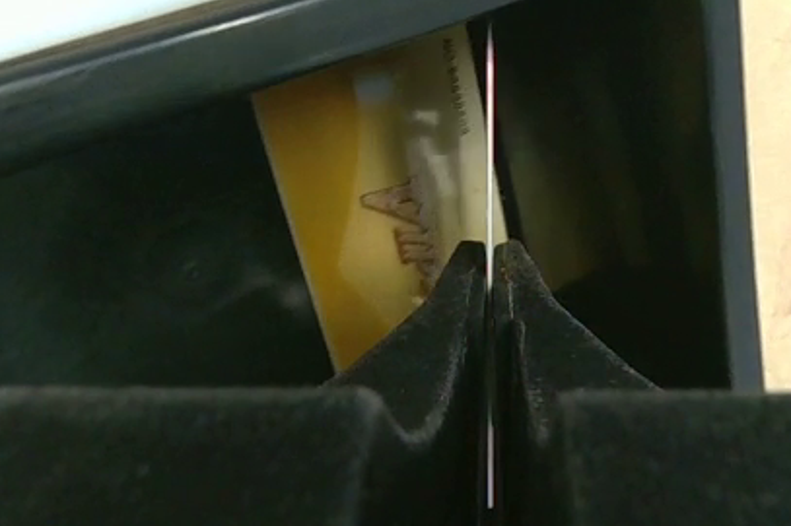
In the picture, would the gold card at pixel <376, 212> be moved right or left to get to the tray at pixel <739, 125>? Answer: Right
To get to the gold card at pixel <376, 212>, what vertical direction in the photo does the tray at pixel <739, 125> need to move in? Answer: Down
